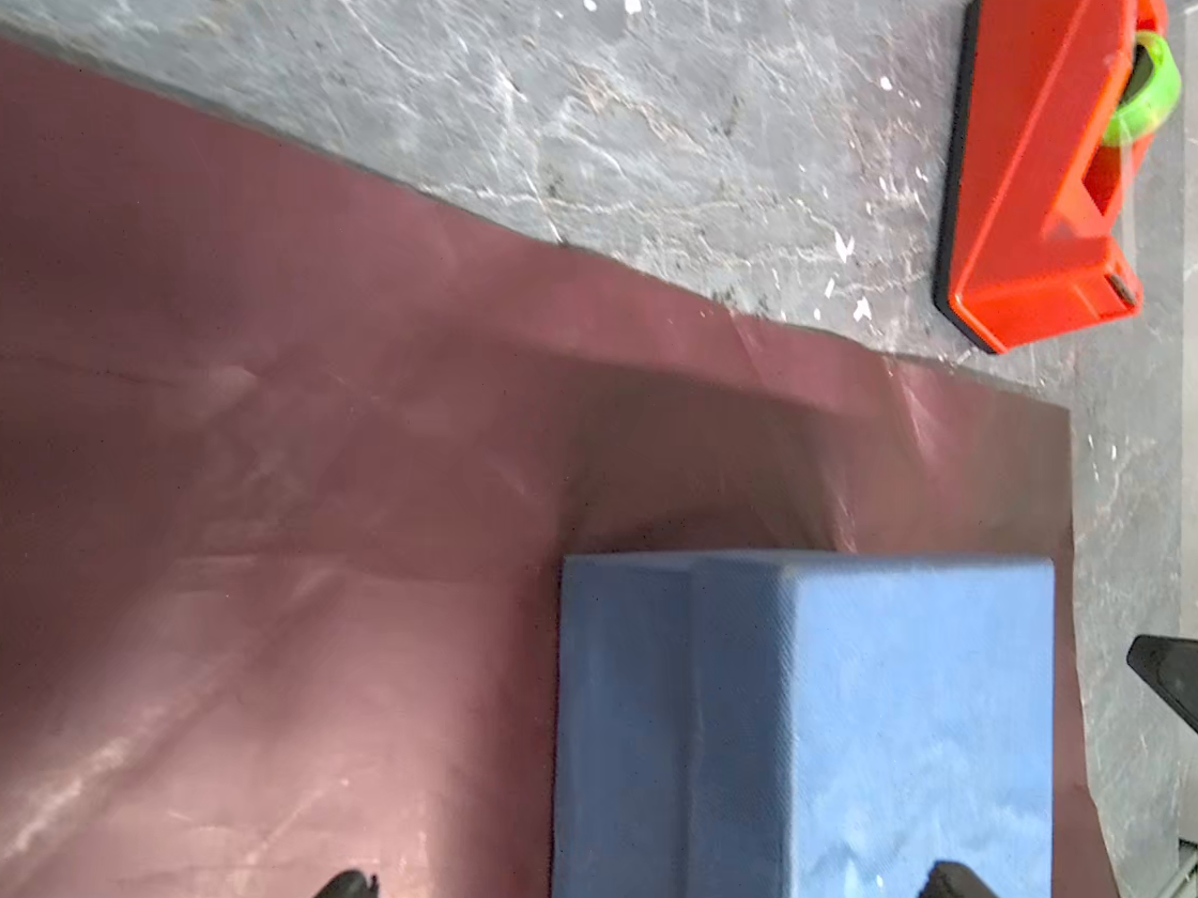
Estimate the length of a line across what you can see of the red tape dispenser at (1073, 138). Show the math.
Physical span ≈ 8.2 cm
Endpoints: (954, 125), (1149, 147)
Apparent span = sqrt((1149 - 954)^2 + (147 - 125)^2) = 196 px
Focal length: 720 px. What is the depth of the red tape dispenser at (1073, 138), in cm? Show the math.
Distance from the camera = focal length * physical span / apparent span = 720 * 8.2 / 196 = 30.1 cm
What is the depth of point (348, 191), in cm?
15.1
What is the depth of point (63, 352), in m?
0.120
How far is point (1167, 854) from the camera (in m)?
0.594
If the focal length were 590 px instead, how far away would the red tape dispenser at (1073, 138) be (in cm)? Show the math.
Distance from the camera = focal length * physical span / apparent span = 590 * 8.2 / 196 = 24.7 cm
